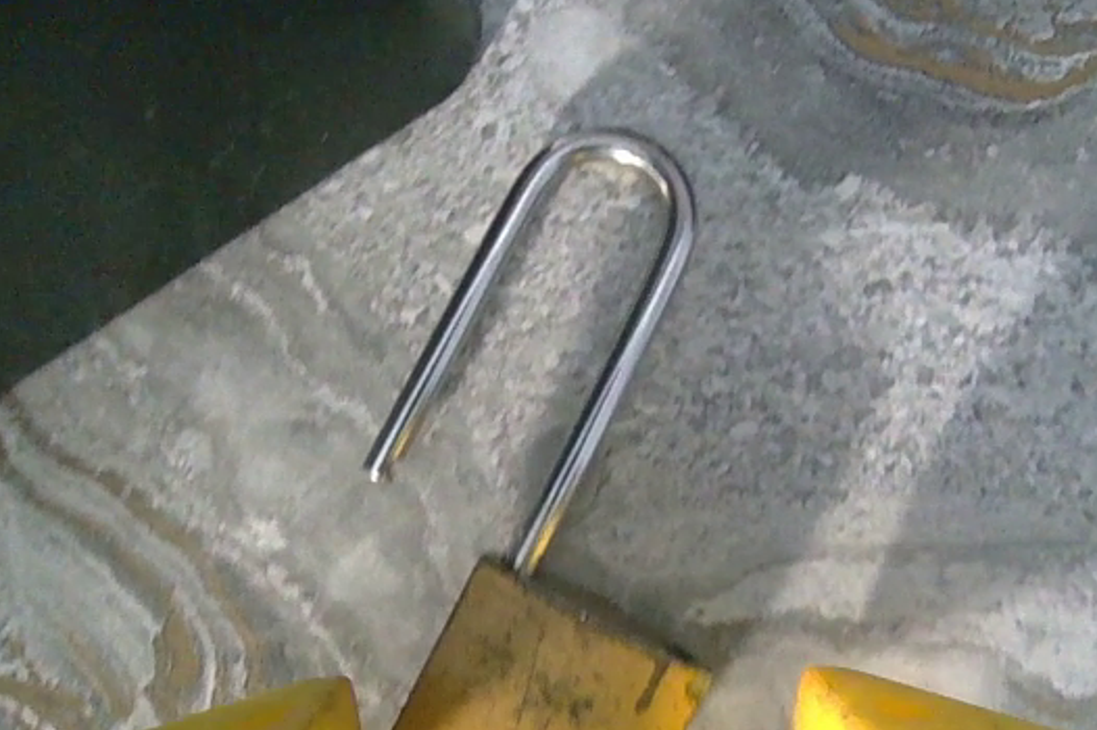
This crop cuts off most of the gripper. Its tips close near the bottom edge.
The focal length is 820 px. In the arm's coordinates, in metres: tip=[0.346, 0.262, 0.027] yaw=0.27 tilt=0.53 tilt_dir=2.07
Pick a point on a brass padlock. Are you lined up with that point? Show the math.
Brass padlock: pixel (547, 716)
Spot straight below the gripper: (580, 710)
Gap right in the picture ≈ -0.004 m
Gap up in the picture ≈ 0.000 m
Picture right, in the arm's axes = (cos(yaw), sin(yaw)) = (cos(0.27), sin(0.27)) = (0.964, 0.267)
Picture up, in the arm's axes = (-sin(yaw), cos(yaw)) = (-0.267, 0.964)
Move = gap right × picture right + gap up × picture up = -0.004 × (0.964, 0.267) + 0.000 × (-0.267, 0.964) = (-0.004, -0.001) m
New position = tip + move = (0.346, 0.262) + (-0.004, -0.001) = (0.342, 0.261) m
Length of the move = √((-0.004)² + (-0.001)²) = 0.004 m
Lined up (within 0.02 m)? 0.004 < 0.02, so yes
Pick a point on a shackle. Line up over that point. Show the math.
Shackle: pixel (570, 153)
Spot straight below the gripper: (580, 710)
Gap right in the picture ≈ -0.001 m
Gap up in the picture ≈ 0.069 m
Picture right, in the arm's axes = (cos(yaw), sin(yaw)) = (cos(0.27), sin(0.27)) = (0.964, 0.267)
Picture up, in the arm's axes = (-sin(yaw), cos(yaw)) = (-0.267, 0.964)
Move = gap right × picture right + gap up × picture up = -0.001 × (0.964, 0.267) + 0.069 × (-0.267, 0.964) = (-0.019, 0.066) m
New position = tip + move = (0.346, 0.262) + (-0.019, 0.066) = (0.327, 0.328) m
Length of the move = √((-0.019)² + 0.066²) = 0.069 m
Lined up before moving (within 0.02 m)? 0.069 ≥ 0.02, so no
